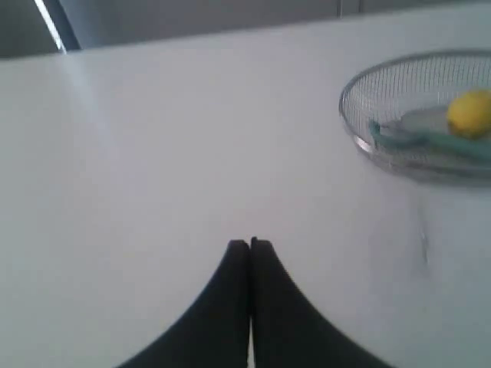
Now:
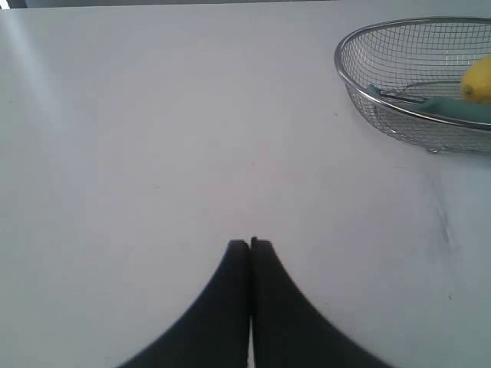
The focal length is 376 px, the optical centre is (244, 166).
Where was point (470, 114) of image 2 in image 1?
[453, 146]
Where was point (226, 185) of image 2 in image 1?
[257, 218]
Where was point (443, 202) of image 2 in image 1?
[425, 225]
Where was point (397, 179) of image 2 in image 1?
[390, 207]
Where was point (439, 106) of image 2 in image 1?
[427, 140]
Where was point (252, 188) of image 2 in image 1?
[276, 220]
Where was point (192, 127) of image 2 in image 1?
[228, 168]
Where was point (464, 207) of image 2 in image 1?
[442, 229]
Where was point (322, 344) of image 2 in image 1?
on the gripper
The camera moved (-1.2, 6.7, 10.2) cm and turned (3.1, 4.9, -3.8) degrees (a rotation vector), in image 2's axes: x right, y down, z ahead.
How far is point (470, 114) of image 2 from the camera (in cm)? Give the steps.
Match in image 1: (453, 146)
Lens distortion: small
Corrected for the turn = (453, 146) rotated by (-3.1, -4.9, 3.8) degrees = (413, 179)
Parallax in y = 179 - 114 = 65 px
Pixels from centre = 179 - 166 = 13 px
Depth = (focal length * move down - pixels from centre * move ahead) / parallax = (376 * 6.7 - 13 * 10.2) / 65 = (2519.2 - 132.6) / 65 = 2386.6 / 65 = 36.7 cm
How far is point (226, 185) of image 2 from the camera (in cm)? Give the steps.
Match in image 1: (257, 218)
Lens distortion: small
Corrected for the turn = (257, 218) rotated by (-3.1, -4.9, 3.8) degrees = (221, 239)
Parallax in y = 239 - 185 = 54 px
Pixels from centre = 239 - 166 = 73 px
Depth = (focal length * move down - pixels from centre * move ahead) / parallax = (376 * 6.7 - 73 * 10.2) / 54 = (2519.2 - 744.6) / 54 = 1774.6 / 54 = 32.9 cm
